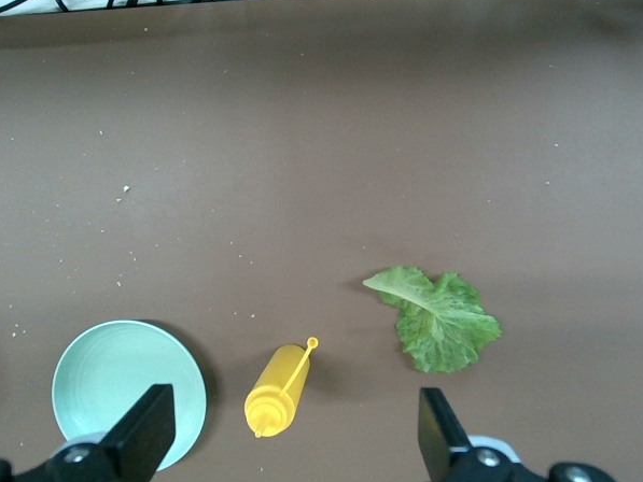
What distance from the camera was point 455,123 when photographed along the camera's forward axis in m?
0.50

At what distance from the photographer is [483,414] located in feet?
1.68

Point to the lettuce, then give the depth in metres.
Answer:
(444, 321), 0.490 metres

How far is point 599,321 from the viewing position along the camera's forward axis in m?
0.49

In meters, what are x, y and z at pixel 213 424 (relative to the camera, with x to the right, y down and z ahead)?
(-0.140, 0.238, 0.538)

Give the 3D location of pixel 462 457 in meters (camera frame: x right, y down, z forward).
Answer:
(0.036, 0.056, 0.106)

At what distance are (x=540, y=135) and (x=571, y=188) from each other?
7.5 centimetres

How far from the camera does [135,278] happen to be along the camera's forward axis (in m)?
0.54

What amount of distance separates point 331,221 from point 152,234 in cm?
22.8

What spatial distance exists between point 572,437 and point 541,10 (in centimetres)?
52.0

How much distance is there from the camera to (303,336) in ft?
1.72

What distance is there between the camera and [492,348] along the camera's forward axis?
0.51m

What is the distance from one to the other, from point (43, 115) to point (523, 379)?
0.69 m

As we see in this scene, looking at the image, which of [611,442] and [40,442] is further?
[40,442]

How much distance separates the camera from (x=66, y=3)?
526 millimetres

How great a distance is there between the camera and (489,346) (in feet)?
1.66

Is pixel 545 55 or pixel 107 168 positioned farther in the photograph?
pixel 107 168
